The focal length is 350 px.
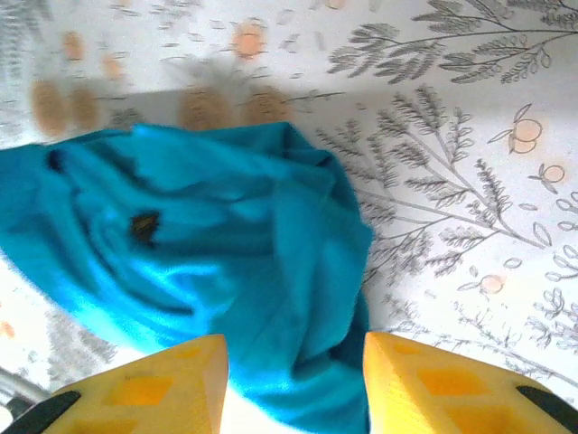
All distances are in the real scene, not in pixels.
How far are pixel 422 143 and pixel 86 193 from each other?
178 millimetres

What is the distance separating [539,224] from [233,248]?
12.7 cm

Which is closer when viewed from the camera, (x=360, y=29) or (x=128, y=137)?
(x=360, y=29)

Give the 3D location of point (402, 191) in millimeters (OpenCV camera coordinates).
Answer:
(52, -12, 167)

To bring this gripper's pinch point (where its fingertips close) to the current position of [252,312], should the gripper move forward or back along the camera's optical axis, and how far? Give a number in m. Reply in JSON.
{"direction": "forward", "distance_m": 0.037}

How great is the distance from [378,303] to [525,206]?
0.084m

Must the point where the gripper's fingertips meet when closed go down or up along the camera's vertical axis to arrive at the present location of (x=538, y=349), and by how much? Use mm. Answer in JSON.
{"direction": "down", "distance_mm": 25}

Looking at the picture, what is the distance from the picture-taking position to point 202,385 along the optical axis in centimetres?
7.0

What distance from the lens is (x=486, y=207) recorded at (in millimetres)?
153

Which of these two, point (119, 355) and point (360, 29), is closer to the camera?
point (360, 29)

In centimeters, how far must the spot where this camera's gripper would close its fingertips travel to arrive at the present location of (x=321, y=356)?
5.1

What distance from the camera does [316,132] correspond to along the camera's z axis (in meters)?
0.177

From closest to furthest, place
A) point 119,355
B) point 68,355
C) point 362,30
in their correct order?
1. point 362,30
2. point 119,355
3. point 68,355

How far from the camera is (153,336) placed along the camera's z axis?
19.8 cm

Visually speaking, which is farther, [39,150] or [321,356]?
[39,150]

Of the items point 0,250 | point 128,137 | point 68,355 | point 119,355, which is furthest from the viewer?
point 68,355

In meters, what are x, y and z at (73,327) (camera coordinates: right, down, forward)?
(-0.215, 0.109, 0.344)

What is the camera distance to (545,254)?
14.8cm

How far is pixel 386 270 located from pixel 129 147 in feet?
0.481

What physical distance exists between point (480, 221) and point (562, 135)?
1.76 inches

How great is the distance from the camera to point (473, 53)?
0.139 meters

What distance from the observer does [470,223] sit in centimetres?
15.8

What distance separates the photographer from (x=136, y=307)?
0.189m

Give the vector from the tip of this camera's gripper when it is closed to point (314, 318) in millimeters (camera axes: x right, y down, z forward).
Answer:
(7, 2, 38)

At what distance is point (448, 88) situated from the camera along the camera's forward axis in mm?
147

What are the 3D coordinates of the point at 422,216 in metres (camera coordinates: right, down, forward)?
(0.062, 0.000, 0.166)
